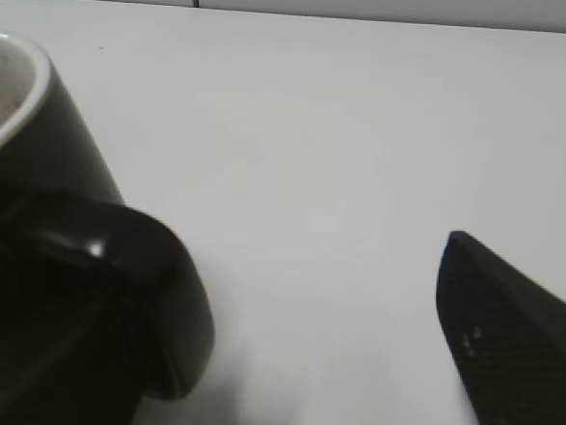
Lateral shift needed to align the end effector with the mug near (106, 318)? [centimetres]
3.7 centimetres left
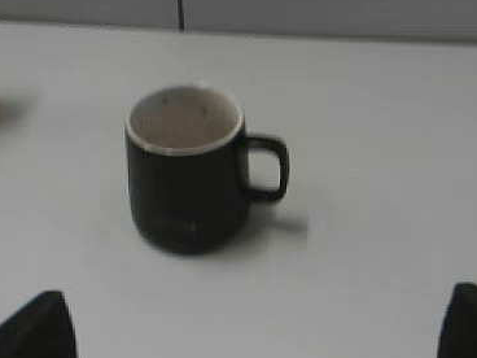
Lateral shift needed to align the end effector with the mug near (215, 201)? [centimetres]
2.6 centimetres left
